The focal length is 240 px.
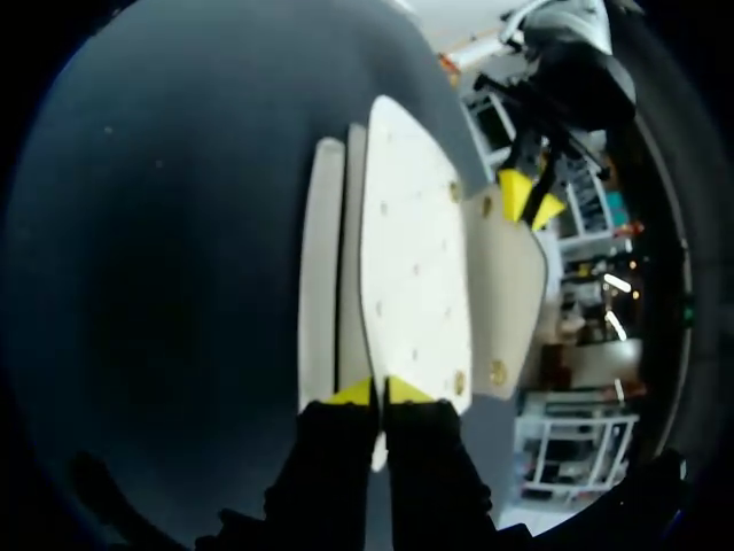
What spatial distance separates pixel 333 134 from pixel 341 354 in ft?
0.542

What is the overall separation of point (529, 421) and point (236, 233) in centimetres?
370.3

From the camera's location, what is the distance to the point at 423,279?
0.149 m

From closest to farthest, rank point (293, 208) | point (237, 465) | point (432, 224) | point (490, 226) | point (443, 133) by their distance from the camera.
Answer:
point (237, 465) → point (293, 208) → point (432, 224) → point (490, 226) → point (443, 133)

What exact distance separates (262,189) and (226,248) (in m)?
0.042

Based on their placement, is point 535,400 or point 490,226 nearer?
point 490,226

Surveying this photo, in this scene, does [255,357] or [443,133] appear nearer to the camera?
[255,357]

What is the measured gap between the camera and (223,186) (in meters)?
0.108

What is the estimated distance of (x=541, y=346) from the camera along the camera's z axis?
3.332 m

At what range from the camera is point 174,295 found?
3.42 inches

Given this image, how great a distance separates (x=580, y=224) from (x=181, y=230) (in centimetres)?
278.0

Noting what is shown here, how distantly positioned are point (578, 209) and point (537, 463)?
331.7 cm

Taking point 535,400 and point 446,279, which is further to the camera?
point 535,400

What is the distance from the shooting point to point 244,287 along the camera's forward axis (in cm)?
11.4

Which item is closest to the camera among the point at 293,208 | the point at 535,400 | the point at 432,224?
the point at 293,208

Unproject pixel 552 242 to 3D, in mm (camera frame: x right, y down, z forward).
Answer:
(1154, -288, 1312)

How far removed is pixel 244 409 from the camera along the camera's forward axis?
0.102m

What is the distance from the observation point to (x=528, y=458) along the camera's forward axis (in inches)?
81.36

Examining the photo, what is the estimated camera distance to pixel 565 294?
3.069m

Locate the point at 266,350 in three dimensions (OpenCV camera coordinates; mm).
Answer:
(-59, 34, 117)

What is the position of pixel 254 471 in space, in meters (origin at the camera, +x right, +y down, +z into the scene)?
(-0.070, 0.104, 0.095)

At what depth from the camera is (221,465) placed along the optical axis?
0.083 m

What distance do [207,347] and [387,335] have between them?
0.092 m
